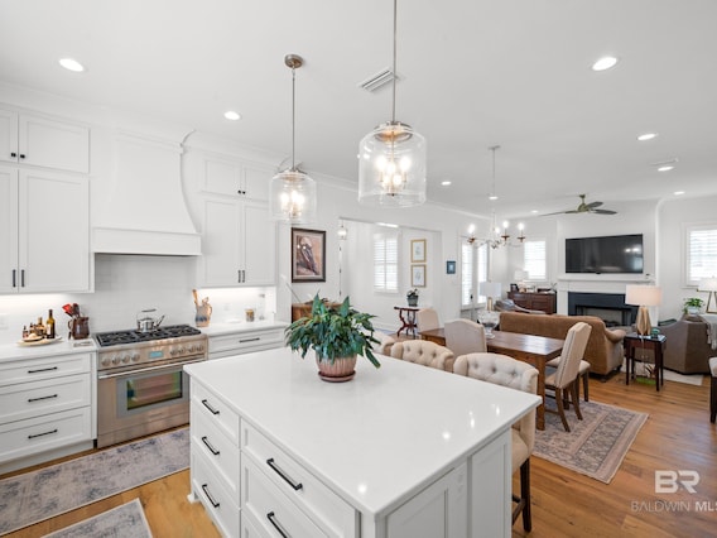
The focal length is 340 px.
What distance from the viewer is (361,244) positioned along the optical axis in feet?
30.8

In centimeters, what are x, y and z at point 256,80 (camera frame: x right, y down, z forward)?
(-77, -143, 260)

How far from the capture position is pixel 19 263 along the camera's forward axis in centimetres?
274

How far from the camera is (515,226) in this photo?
9.90 meters

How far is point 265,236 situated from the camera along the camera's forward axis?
4.21m

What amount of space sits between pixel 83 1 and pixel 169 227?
191 cm

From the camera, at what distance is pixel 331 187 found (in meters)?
5.18

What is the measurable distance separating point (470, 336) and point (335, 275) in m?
2.32

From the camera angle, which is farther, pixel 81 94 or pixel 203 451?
pixel 81 94

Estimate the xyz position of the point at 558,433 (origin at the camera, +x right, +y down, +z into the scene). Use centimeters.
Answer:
(188, 155, 328)

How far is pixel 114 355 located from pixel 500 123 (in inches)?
163

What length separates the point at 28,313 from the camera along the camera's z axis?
2997 millimetres

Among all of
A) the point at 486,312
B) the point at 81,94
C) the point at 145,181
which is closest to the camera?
the point at 81,94

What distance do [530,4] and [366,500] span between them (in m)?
2.41

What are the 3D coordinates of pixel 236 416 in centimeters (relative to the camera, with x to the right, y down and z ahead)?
(-57, 69, 162)

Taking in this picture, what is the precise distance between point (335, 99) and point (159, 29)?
131cm

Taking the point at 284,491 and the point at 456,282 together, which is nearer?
the point at 284,491

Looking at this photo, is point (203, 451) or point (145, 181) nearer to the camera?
point (203, 451)

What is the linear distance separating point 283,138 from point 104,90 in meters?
1.58

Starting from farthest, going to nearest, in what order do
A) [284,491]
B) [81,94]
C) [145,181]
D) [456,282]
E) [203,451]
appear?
[456,282] > [145,181] > [81,94] > [203,451] > [284,491]

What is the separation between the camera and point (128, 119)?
125 inches

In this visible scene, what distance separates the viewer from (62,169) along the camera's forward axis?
2925 mm

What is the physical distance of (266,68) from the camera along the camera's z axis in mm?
2455
